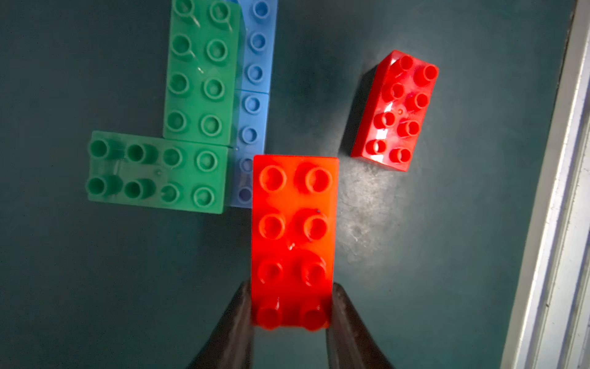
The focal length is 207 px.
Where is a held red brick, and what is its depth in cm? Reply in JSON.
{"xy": [294, 229], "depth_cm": 7.6}
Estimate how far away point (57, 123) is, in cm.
12.5
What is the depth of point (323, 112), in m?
0.140
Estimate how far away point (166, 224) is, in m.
0.134
